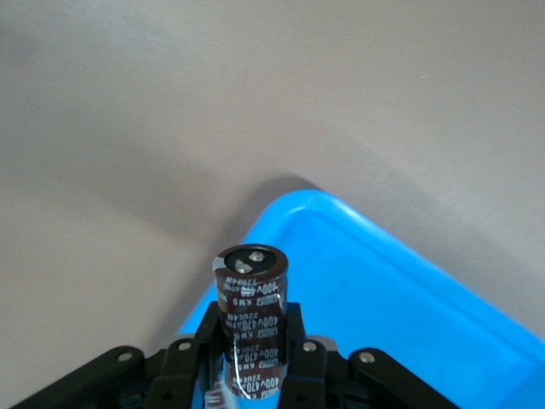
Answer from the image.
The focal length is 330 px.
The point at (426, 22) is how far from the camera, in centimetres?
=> 23.0
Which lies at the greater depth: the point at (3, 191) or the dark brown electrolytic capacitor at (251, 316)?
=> point at (3, 191)
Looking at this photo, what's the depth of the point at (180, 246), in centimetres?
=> 26.6
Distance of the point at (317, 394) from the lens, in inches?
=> 3.4
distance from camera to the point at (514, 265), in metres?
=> 0.280
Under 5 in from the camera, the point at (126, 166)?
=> no
